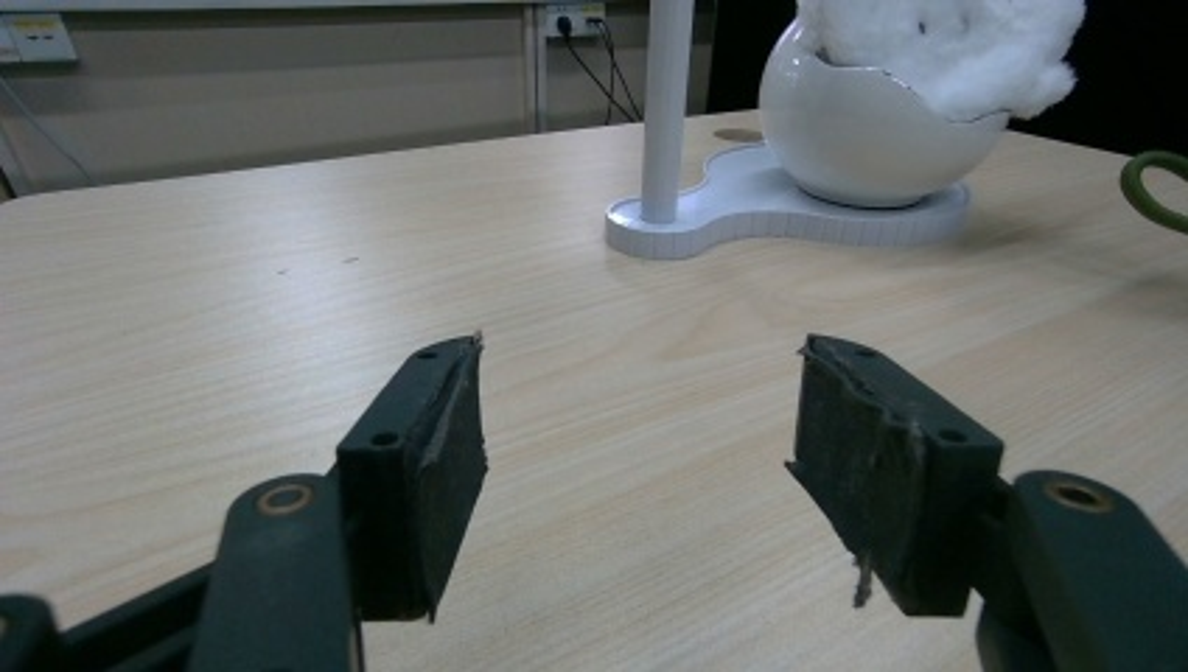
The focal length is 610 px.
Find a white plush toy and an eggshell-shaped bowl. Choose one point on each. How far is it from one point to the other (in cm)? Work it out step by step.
White plush toy: pixel (970, 49), depth ≈ 31.8 cm
Eggshell-shaped bowl: pixel (872, 152), depth ≈ 31.8 cm
Gap across the image ≈ 7.6 cm
Depth gap = 31.8 − 31.8 = 0.0 cm
Distance = √(gap across the image² + depth gap²) = √(7.6² + 0.0²) = 7.6 cm
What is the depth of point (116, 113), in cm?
126.3
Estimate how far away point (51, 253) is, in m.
0.320
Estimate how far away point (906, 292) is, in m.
0.295
